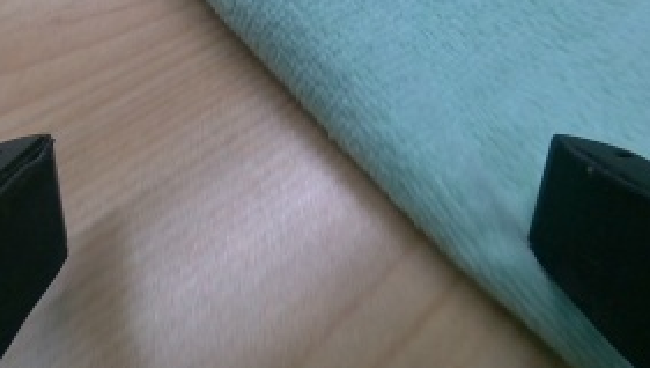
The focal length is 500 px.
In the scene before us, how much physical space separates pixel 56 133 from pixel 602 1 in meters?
0.138

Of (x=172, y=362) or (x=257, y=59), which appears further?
(x=257, y=59)

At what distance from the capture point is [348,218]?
0.367ft

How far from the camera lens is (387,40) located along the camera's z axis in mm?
109

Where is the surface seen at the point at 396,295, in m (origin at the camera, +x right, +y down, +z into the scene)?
(0.014, 0.023, 0.107)

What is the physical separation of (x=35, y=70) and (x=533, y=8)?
0.125 m

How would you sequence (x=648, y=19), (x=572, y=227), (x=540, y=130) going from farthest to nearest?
(x=648, y=19) → (x=540, y=130) → (x=572, y=227)

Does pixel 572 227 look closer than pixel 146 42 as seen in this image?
Yes

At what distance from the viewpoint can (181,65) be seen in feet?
0.403

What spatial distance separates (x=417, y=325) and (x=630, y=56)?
80 millimetres

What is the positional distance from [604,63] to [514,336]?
0.214 feet

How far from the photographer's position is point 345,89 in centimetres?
10.1

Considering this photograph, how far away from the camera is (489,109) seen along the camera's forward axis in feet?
0.358

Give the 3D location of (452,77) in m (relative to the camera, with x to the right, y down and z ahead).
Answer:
(0.027, -0.023, 0.110)

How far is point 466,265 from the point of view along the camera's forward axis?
103 millimetres

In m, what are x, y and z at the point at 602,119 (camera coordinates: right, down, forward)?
(0.058, -0.014, 0.112)

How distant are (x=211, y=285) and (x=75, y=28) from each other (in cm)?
7.8

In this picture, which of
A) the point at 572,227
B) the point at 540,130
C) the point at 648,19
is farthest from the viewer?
the point at 648,19

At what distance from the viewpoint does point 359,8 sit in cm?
11.2

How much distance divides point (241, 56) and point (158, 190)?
0.041 meters

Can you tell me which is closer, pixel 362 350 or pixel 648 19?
pixel 362 350

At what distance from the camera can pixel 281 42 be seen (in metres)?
0.107

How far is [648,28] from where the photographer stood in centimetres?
12.9
